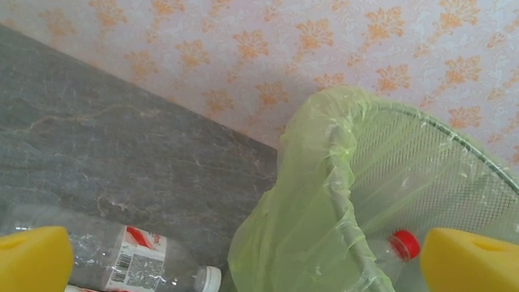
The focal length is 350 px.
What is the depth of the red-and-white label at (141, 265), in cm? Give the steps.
Actual span ≈ 4.6 cm
Edge pixels: (117, 258), (161, 272)
Span in pixels = √((161 − 117)² + (272 − 258)²) = 46 px
Distance from the camera = focal length × actual span ÷ span in pixels = 350 × 4.6 ÷ 46 = 35.0 cm
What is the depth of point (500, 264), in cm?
7.0
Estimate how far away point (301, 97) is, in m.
0.583
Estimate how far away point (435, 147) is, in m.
0.367
